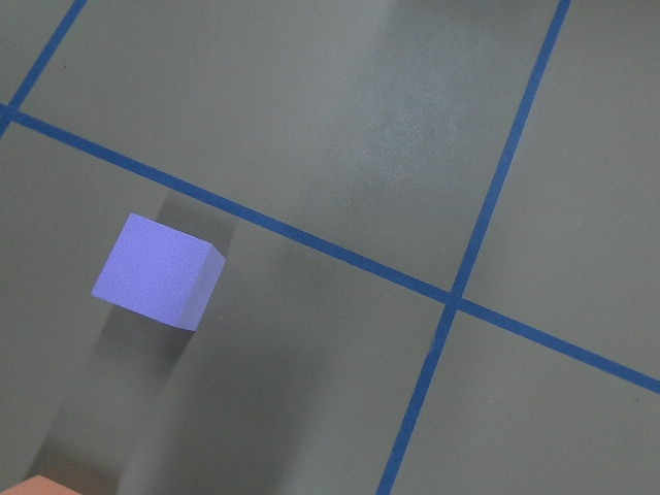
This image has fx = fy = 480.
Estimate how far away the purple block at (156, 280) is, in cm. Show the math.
Real span ≈ 6.0 cm
Edges: (143, 315), (176, 230)
Span in the image = sqrt((176 - 143)^2 + (315 - 230)^2) = 91 px
Depth = focal length * real span / span in the image = 480 * 6.0 / 91 = 31.6 cm
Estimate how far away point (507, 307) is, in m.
0.388
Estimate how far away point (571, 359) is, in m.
0.382
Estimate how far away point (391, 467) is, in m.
0.358
